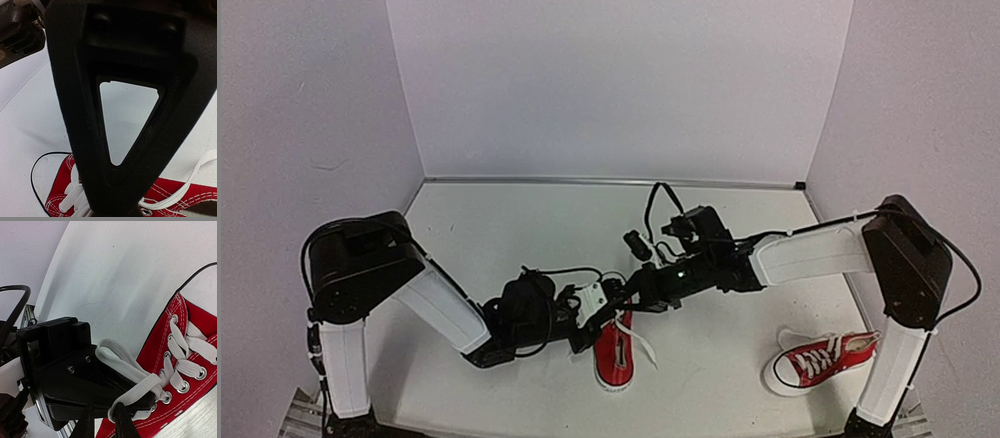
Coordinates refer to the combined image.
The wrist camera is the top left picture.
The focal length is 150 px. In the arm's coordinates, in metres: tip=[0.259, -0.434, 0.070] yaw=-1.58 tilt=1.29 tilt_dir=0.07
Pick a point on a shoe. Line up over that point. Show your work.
Shoe: at (195, 199)
Where the gripper would land: (119, 183)
Error right in the picture ≈ 0.048 m
Error up in the picture ≈ -0.019 m
Picture right, in the arm's axes = (cos(yaw), sin(yaw)) = (cos(-1.58), sin(-1.58)) = (-0.009, -1.000)
Picture up, in the arm's axes = (-sin(yaw), cos(yaw)) = (1.000, -0.009)
Move = error right · picture right + error up · picture up = 0.048 · (-0.009, -1.000) + (-0.019) · (1.000, -0.009) = (-0.019, -0.048) m
Goal = tip + move = (0.259, -0.434) + (-0.019, -0.048) = (0.240, -0.482) m
Length of the move = √((-0.019)² + (-0.048)²) = 0.052 m
Lined up already (within 0.02 m)? 0.052 ≥ 0.02, so no
